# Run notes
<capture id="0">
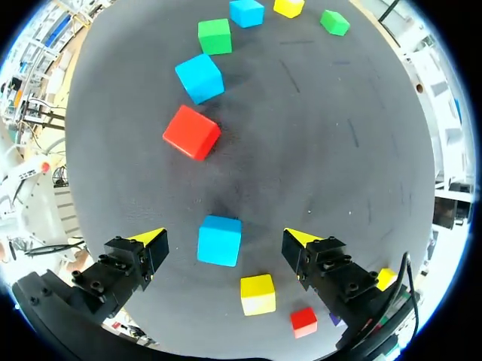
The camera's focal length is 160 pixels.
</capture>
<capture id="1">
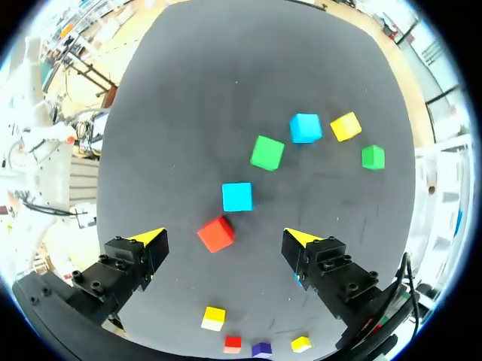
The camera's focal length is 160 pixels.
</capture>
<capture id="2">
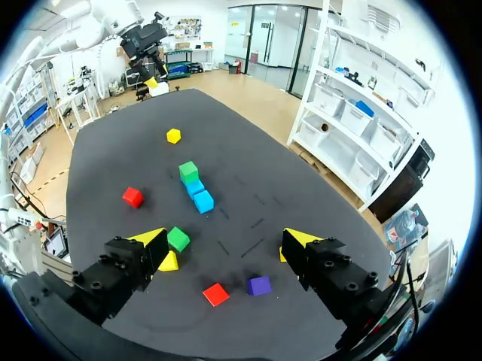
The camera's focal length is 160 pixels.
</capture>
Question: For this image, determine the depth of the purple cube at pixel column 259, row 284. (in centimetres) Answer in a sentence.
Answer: It's roughly 20.5 cm from the lens.

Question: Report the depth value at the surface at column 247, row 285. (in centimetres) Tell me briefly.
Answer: Estimated at 22.7 cm.

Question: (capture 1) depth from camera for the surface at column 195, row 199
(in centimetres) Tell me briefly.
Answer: 19.8 cm.

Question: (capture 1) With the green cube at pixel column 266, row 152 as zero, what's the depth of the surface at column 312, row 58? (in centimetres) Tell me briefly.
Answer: About 3.1 cm further away.

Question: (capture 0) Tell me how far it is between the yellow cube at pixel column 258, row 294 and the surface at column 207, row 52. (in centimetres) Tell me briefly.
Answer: Approximately 23.4 cm.

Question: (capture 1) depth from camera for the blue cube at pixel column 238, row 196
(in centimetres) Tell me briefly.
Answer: Estimated at 16.5 cm.

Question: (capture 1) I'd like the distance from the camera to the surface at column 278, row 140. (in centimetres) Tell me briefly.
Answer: Roughly 19.5 cm from the viewpoint.

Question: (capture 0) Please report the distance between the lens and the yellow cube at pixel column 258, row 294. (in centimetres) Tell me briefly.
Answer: 10.6 cm from the camera.

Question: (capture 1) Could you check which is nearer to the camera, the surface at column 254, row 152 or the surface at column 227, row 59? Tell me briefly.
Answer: Looks like the surface at column 254, row 152.

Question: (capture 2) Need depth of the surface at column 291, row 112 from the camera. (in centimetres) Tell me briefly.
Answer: Around 234.6 cm.

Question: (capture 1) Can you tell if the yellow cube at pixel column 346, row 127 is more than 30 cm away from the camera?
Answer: No.

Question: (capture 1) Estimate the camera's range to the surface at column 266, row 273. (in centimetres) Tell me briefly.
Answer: Close to 18.7 cm.

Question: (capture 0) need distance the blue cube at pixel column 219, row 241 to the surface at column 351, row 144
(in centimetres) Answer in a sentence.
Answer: They're about 15.2 cm apart.

